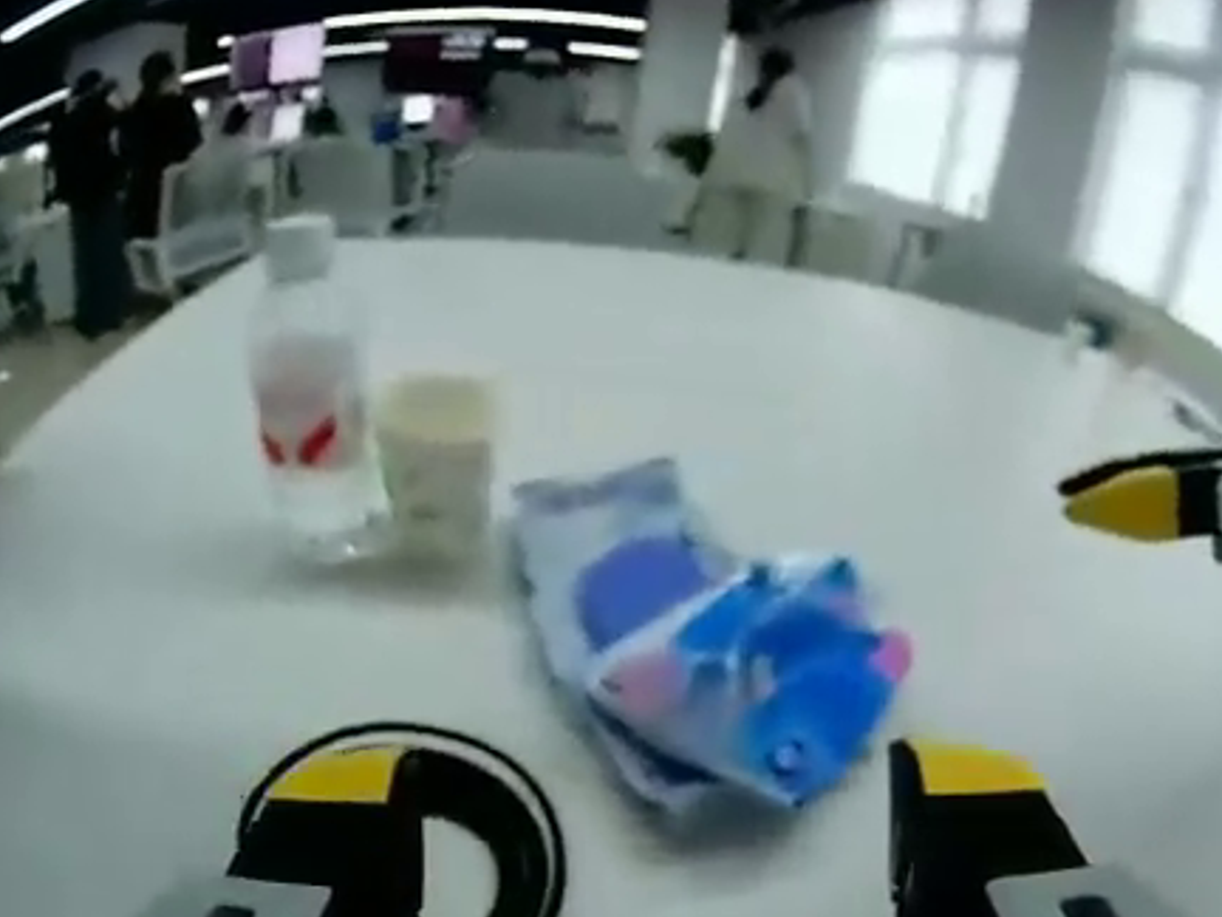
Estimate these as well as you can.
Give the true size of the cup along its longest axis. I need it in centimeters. 9.6 centimetres
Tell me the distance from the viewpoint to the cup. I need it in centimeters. 27.9 centimetres
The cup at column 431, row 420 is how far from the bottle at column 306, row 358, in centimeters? 7.0 centimetres
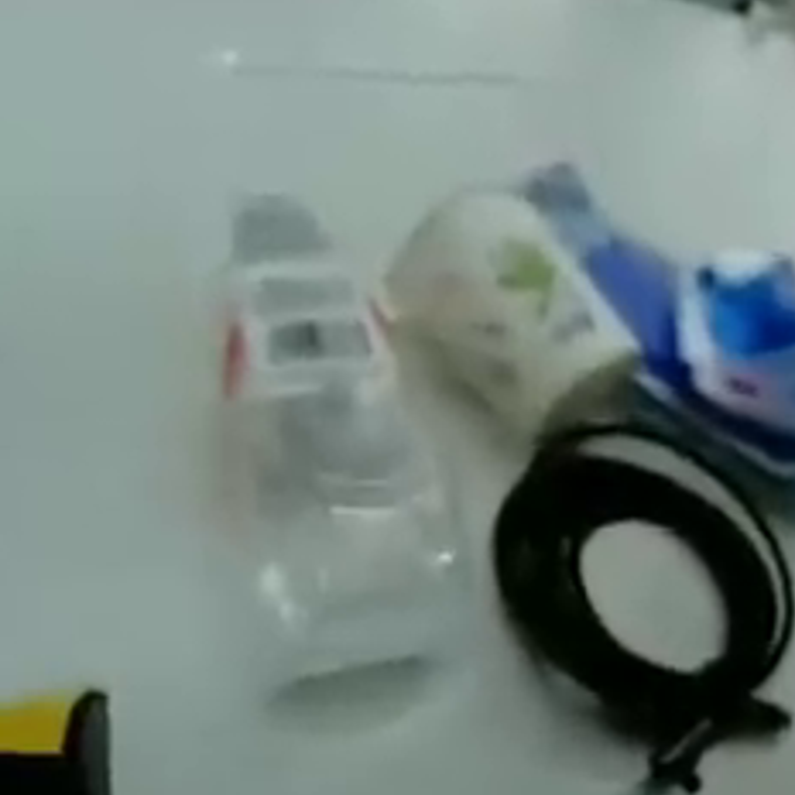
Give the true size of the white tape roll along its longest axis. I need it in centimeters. 8.8 centimetres
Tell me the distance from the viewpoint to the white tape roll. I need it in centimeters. 25.1 centimetres
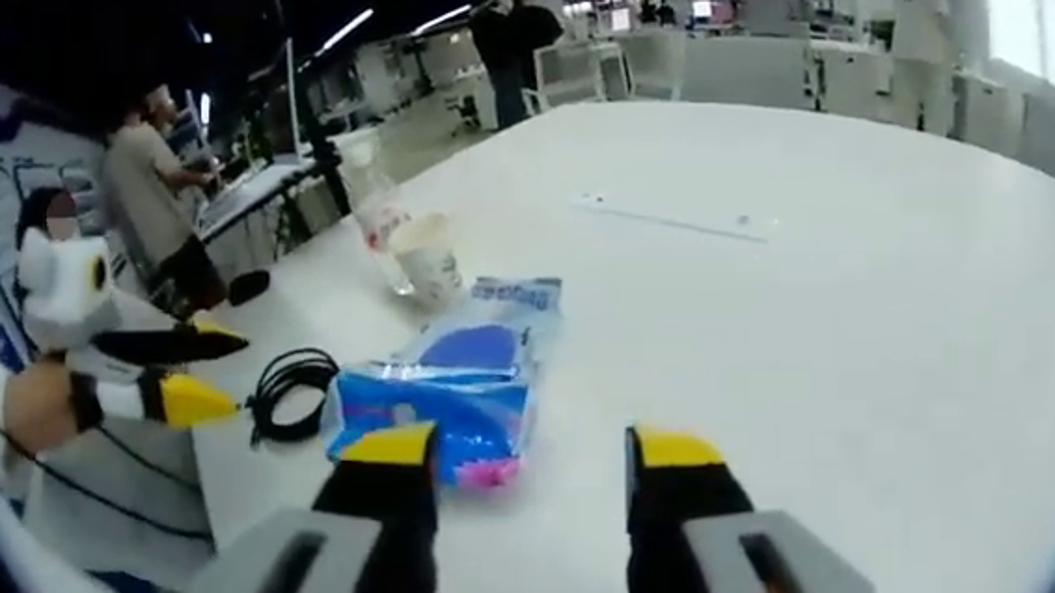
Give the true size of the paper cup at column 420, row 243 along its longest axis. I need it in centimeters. 9.3 centimetres
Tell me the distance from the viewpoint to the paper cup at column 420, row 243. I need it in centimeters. 36.8 centimetres
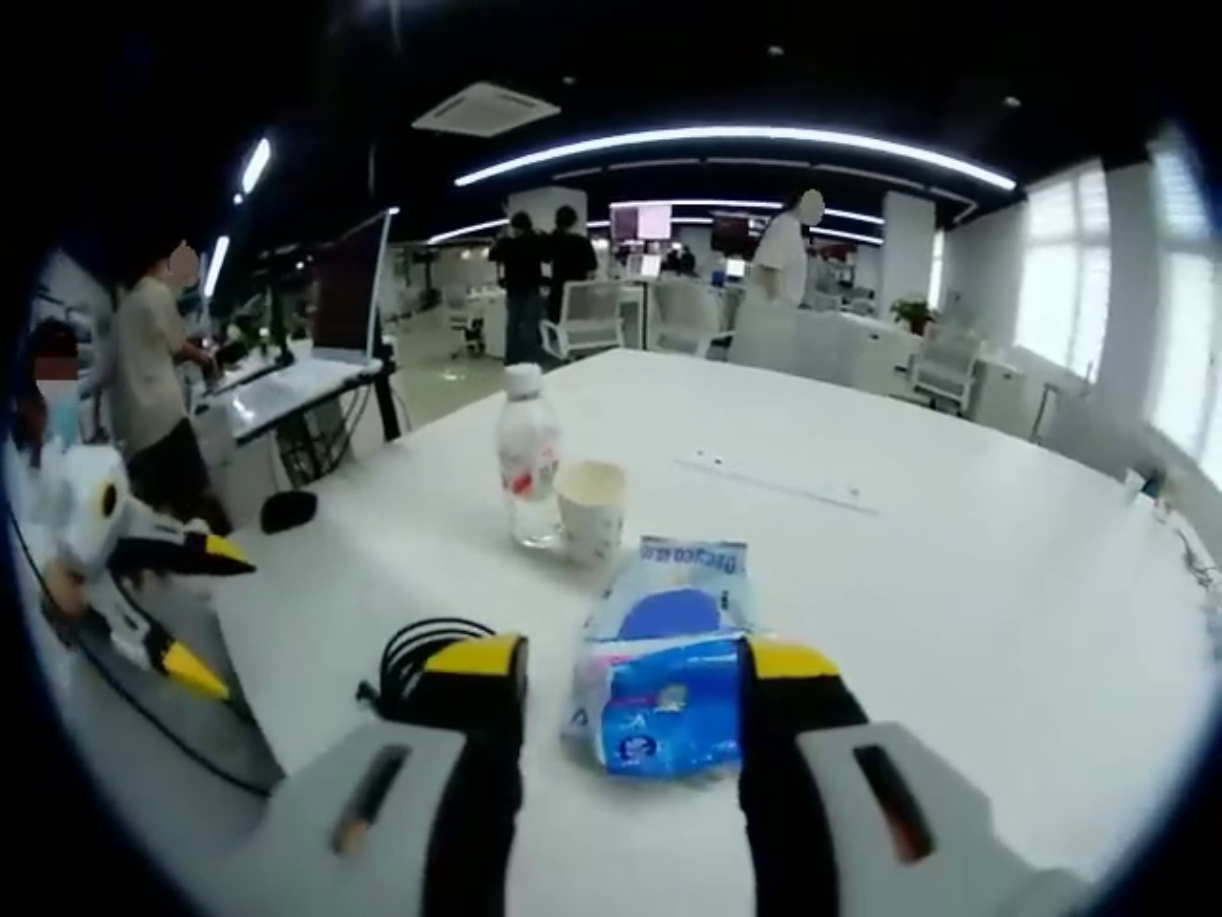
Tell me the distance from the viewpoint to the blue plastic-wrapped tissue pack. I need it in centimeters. 20.9 centimetres
